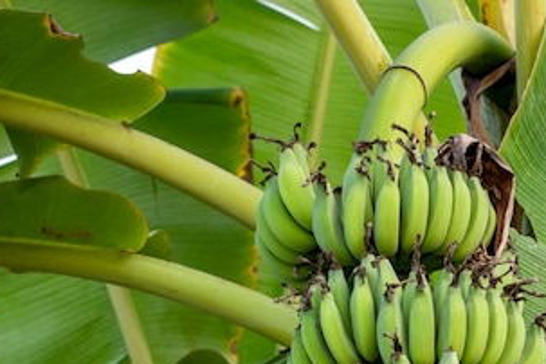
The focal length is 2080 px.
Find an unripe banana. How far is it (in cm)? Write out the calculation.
Location: (363, 314)
Endpoints: (359, 265), (368, 361)
Span in the image = sqrt((368 - 359)^2 + (361 - 265)^2) = 96 px
Physical span: about 11.9 cm
Distance = focal length * physical span / span in the image = 2080 * 11.9 / 96 = 257.8 cm
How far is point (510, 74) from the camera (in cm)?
321.4
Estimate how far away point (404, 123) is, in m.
2.71
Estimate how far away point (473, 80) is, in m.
3.21
